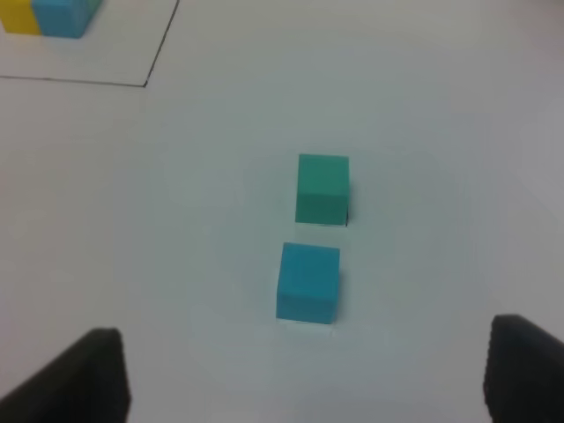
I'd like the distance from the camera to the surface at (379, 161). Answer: The estimated depth of the surface at (379, 161) from the camera is 47.9 centimeters.
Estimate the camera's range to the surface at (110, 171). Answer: In camera coordinates, the surface at (110, 171) has a depth of 46.0 centimeters.
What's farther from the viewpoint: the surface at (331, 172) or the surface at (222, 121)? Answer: Of the surface at (331, 172) and the surface at (222, 121), the camera is farther from the surface at (222, 121).
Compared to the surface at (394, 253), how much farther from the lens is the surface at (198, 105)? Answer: Seen from the camera, the surface at (198, 105) lies further off than the surface at (394, 253) by about 9.7 centimeters.
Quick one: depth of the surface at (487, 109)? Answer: From the look of it, the surface at (487, 109) is 52.7 centimeters from the camera.
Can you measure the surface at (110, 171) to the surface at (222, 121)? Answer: Between the surface at (110, 171) and the surface at (222, 121), the distance is 11.2 centimeters.
